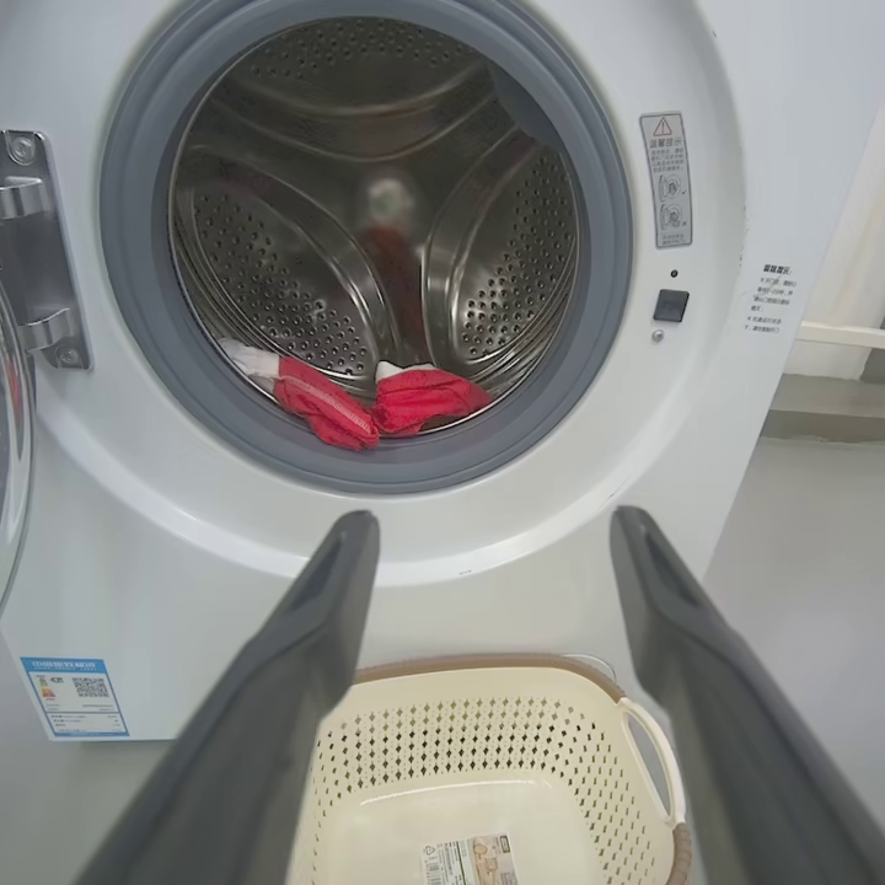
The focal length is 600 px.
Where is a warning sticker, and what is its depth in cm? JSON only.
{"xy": [658, 124], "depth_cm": 35.5}
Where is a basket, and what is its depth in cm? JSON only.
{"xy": [477, 782], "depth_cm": 55.0}
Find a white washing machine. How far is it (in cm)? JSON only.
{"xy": [499, 188], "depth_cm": 62.4}
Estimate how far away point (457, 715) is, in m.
0.53
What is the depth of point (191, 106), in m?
0.32
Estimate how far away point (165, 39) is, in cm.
30.5
